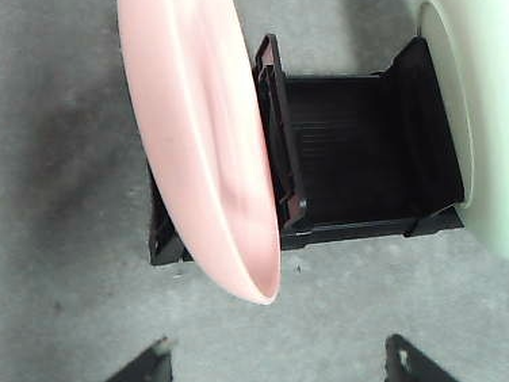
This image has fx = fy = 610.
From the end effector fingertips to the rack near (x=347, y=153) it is 31.0 centimetres.
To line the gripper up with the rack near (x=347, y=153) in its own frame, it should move 4.4 centimetres right and 4.1 centimetres down.
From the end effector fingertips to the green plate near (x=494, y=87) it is 20.4 centimetres.
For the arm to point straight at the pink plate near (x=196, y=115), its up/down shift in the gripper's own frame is 2.8 centimetres up.
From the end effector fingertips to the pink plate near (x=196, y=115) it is 10.9 centimetres.
